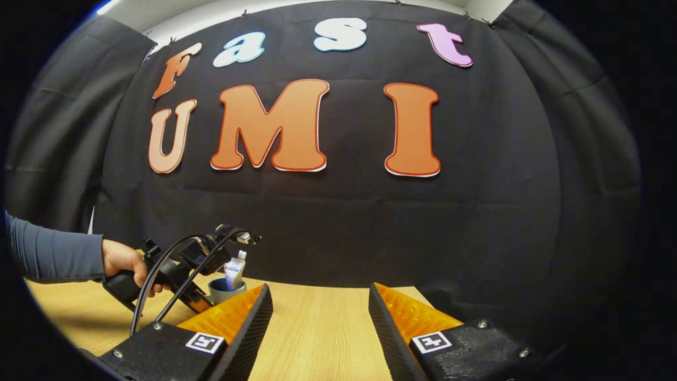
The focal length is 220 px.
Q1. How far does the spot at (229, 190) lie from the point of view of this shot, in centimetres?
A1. 56.3 cm

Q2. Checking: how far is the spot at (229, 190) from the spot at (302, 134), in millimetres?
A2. 276 mm

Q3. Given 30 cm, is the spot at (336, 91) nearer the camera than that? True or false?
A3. false

